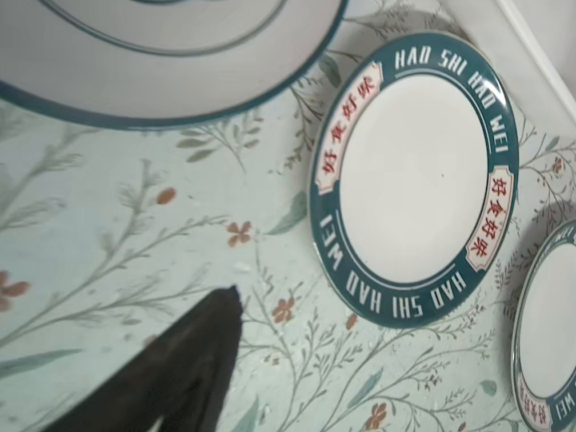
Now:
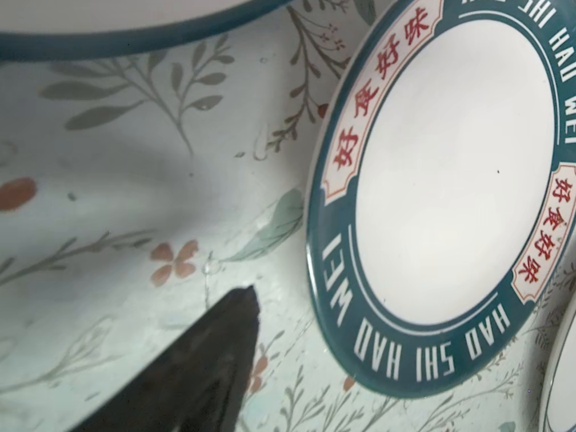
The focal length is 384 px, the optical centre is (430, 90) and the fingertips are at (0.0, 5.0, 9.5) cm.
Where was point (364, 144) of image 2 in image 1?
[341, 160]
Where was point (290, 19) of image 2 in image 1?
[291, 93]
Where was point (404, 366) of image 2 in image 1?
[383, 306]
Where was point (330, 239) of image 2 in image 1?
[324, 217]
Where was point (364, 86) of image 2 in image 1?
[336, 125]
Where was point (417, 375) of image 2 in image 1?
[394, 313]
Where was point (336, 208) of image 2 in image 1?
[326, 198]
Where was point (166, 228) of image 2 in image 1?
[234, 214]
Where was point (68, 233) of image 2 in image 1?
[189, 216]
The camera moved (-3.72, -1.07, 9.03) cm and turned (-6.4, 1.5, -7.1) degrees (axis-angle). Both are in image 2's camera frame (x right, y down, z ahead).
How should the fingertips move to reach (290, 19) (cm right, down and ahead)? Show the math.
Match in image 1: (291, 93)
Lens distortion: small, but non-square pixels can throw off triangulation
Depth ≈ 11.3 cm
Right of the camera = (x - centre x) * depth / focal length = (290 - 430) * 11.3 / 384 = -4.1 cm
Down from the camera = (y - centre y) * depth / focal length = (19 - 90) * 11.3 / 384 = -2.1 cm
Offset = (right, down, depth) - fingertips = (-4.1, -2.1, 11.3) - (0.0, 5.0, 9.5) = (-4.1, -7.1, 1.8) cm
Would the fingertips close on that exact spot? no
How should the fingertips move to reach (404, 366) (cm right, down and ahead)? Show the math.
Match in image 1: (383, 306)
Lens distortion: small
Without the rotation = (383, 306) rotated by (6.4, -1.5, 7.1) degrees = (353, 246)
Parallax in y = 246 - 366 = -120 px
Pixels from centre = 246 - 90 = 156 px
Depth = (focal length * move down - pixels from centre * move ahead) / parallax = (384 * (-1.07) - 156 * 9.03) / (-120) = (-410.88 - 1408.68) / (-120) = -1819.56 / (-120) = 15.2 cm
Right of the camera ≈ -1.0 cm
Down from the camera ≈ 10.2 cm
Offset = (right, down, depth) - fingertips = (-1.0, 10.2, 15.2) - (0.0, 5.0, 9.5) = (-1.0, 5.2, 5.7) cm
Would the fingertips close on that exact spot? no
